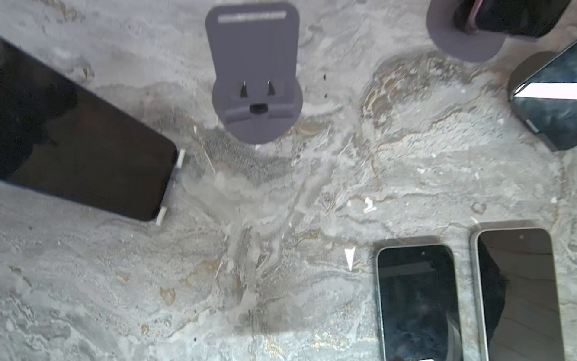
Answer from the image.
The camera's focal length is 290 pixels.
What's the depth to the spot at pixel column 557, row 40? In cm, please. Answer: 32.7
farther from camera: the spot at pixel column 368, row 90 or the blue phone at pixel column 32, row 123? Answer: spot at pixel column 368, row 90
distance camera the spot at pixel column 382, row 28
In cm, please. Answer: 31.6
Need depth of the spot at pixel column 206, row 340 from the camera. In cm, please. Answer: 24.4
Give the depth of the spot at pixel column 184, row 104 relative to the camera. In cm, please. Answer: 28.5
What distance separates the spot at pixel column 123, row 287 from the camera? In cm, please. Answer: 24.7
